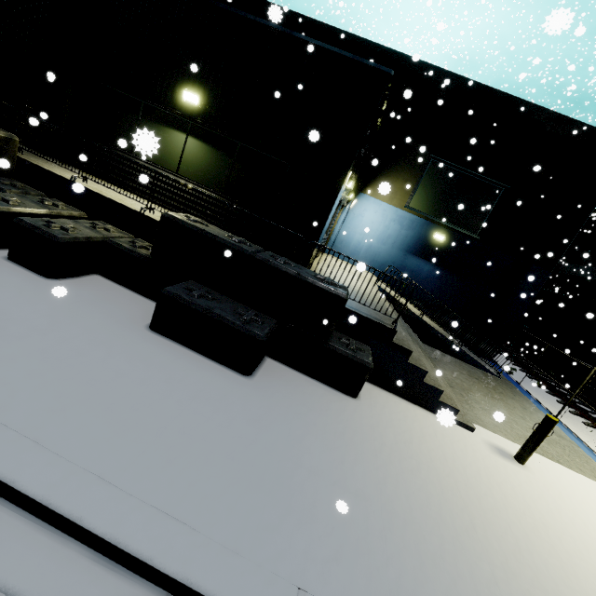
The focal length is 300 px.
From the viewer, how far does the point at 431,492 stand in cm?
429

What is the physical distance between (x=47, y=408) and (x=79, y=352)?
1.06 meters

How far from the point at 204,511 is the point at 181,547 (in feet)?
1.21

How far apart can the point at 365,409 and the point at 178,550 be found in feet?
13.0

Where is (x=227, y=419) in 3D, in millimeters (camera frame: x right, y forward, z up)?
(-939, 3979, -1622)

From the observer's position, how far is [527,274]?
1427cm

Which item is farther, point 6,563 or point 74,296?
point 74,296

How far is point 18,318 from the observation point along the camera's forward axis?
414cm

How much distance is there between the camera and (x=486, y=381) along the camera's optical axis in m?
11.3

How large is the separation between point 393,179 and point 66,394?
50.6 feet

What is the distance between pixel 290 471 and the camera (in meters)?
3.61

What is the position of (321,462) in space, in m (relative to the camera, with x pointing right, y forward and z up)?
(0.32, 3.96, -2.19)

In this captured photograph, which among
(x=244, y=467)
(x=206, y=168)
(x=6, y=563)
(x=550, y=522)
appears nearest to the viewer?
(x=6, y=563)

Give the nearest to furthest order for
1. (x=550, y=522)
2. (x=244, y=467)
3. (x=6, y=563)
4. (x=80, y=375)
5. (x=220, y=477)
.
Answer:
(x=6, y=563), (x=220, y=477), (x=244, y=467), (x=80, y=375), (x=550, y=522)

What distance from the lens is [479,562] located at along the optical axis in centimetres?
351

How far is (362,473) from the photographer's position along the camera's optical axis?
13.3ft

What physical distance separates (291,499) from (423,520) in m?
1.81

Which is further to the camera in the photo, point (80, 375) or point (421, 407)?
point (421, 407)

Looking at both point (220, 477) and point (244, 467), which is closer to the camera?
point (220, 477)

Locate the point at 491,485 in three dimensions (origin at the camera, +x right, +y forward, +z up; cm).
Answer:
(326, 504, -317)

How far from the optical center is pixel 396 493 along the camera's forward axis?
13.1 feet

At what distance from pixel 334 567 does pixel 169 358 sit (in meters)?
3.42

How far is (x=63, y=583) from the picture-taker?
7.05 feet
